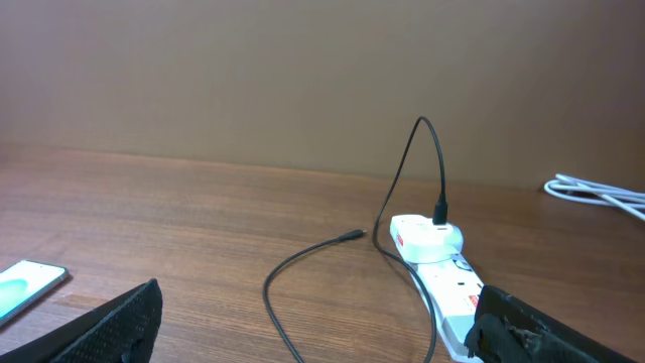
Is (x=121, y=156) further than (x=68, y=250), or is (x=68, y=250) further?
(x=121, y=156)

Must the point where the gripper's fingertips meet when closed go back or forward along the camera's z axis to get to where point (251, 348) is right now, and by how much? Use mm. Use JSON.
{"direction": "forward", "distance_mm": 193}

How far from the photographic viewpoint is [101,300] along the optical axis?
0.332 m

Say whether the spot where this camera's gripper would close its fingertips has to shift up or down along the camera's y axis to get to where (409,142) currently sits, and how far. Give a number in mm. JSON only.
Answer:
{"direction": "up", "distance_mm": 104}

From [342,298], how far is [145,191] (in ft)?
1.308

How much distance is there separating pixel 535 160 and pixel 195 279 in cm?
59.3

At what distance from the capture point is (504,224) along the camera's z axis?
1.601 feet

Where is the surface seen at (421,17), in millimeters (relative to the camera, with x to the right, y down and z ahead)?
(164, -260, 518)

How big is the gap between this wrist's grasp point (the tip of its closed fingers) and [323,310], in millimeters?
255

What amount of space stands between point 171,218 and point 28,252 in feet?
0.543

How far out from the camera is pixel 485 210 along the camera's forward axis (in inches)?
20.67

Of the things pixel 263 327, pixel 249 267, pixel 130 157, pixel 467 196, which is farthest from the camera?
pixel 130 157

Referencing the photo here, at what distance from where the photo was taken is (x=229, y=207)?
51.3 cm

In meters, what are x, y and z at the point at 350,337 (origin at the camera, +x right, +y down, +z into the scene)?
(0.029, 0.145, 0.301)

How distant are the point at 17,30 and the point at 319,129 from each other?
0.614m

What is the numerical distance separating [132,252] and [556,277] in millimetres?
516

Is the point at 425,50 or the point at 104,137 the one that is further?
the point at 104,137

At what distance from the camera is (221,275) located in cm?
37.1

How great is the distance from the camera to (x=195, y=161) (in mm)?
678

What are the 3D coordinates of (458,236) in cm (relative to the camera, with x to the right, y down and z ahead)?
(15.3, 6.2, 36.0)

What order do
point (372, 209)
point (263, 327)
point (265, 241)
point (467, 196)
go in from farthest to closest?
1. point (467, 196)
2. point (372, 209)
3. point (265, 241)
4. point (263, 327)

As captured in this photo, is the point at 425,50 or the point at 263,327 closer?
the point at 263,327

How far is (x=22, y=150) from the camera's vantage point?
2.304 ft

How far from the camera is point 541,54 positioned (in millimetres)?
515

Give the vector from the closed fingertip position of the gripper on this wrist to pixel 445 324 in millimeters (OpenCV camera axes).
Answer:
(115, 95, 199)

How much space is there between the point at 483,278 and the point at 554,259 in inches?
4.56

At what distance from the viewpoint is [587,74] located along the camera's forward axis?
1.695 ft
